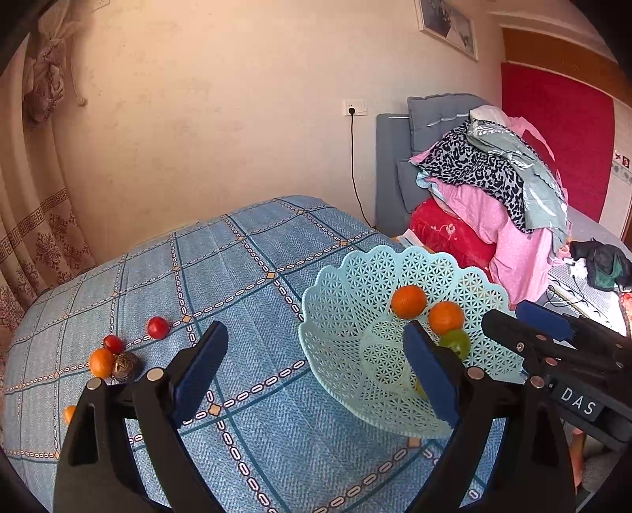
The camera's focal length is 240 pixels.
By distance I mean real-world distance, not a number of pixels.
[request] distance between the spot at pixel (399, 90) and the spot at pixel (162, 92)? Answer in a sentence.
[reply] Going straight from the spot at pixel (399, 90) to the spot at pixel (162, 92) covers 140.5 centimeters.
[request] distance between the spot at pixel (168, 229) and the spot at pixel (147, 267)? Answer in a sentence.
[reply] Going straight from the spot at pixel (168, 229) to the spot at pixel (147, 267) covers 77.5 centimeters.
[request] distance between the spot at pixel (388, 412) and the spot at pixel (264, 361)? Answer in a sentence.
[reply] Going straight from the spot at pixel (388, 412) to the spot at pixel (264, 361) covers 13.0 centimeters.
[request] Compare the depth of the spot at pixel (264, 361) and the spot at pixel (168, 229); which is closer to the camera? Answer in a sentence.
[reply] Looking at the spot at pixel (264, 361) and the spot at pixel (168, 229), what sits nearer the lens is the spot at pixel (264, 361).
[request] How much farther away does the spot at pixel (147, 267) sit than the spot at pixel (388, 412)? Answer in a sentence.
[reply] The depth of the spot at pixel (147, 267) exceeds that of the spot at pixel (388, 412) by 22.1 centimeters.
[request] How much distance separates the camera from the spot at pixel (157, 174)? Answer in a sentence.
[reply] The depth of the spot at pixel (157, 174) is 86.9 centimeters.
[request] Tell me the distance from the viewpoint to the spot at pixel (162, 92). Answer in a sentence.
[reply] In this image, the depth of the spot at pixel (162, 92) is roughly 69.8 centimeters.
